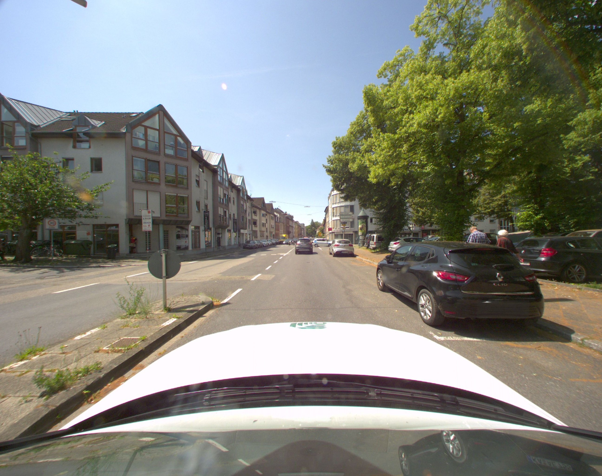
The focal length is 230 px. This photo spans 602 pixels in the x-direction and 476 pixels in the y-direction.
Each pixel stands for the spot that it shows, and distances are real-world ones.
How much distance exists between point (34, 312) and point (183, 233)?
19.0 m

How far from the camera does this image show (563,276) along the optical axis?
6.76 meters

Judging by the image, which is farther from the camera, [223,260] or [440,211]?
[223,260]

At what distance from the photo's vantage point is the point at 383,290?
653cm

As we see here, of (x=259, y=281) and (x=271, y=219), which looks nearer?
(x=259, y=281)

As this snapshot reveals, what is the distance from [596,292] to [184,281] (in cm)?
1195

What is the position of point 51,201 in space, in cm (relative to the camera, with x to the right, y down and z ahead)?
(-1558, -215, 1381)

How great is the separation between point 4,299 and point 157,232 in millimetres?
16187

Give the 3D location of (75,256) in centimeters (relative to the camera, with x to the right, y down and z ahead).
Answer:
(-1685, 144, 1655)

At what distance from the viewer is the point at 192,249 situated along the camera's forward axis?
24.0m

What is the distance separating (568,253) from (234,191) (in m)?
39.8

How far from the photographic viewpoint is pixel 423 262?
13.9 ft

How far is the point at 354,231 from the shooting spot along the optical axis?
155 ft

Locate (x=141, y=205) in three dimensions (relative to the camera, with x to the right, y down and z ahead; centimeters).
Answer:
(-1397, -263, 1924)

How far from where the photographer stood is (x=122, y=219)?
19227 millimetres

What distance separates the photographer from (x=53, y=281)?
959 cm

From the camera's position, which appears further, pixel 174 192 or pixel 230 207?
pixel 230 207

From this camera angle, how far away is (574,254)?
22.3ft

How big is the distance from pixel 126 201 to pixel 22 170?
20.9ft

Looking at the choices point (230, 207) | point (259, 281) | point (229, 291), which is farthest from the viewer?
point (230, 207)

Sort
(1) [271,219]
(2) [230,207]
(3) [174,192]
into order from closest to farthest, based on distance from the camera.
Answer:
(3) [174,192]
(2) [230,207]
(1) [271,219]

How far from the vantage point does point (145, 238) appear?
21.1 meters

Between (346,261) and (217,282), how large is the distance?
8.78 m
